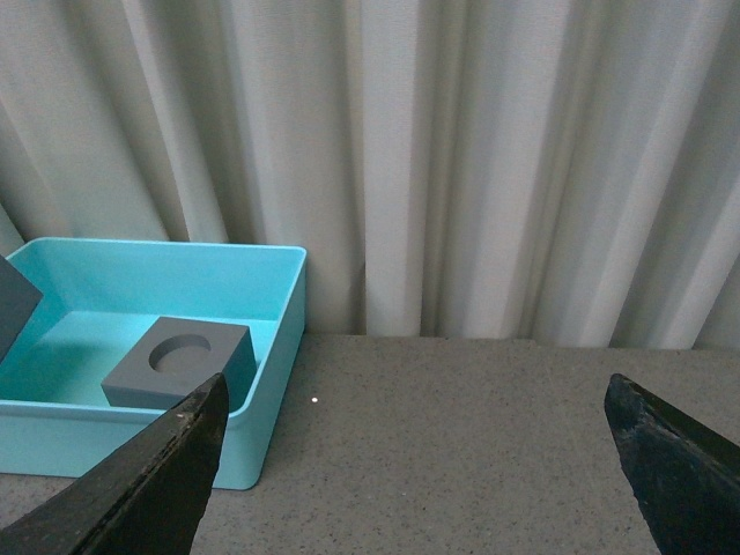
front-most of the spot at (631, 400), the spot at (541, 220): The spot at (631, 400)
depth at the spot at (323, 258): 20.6 in
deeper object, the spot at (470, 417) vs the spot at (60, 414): The spot at (470, 417)
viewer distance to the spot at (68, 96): 16.3 in
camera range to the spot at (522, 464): 15.7 in
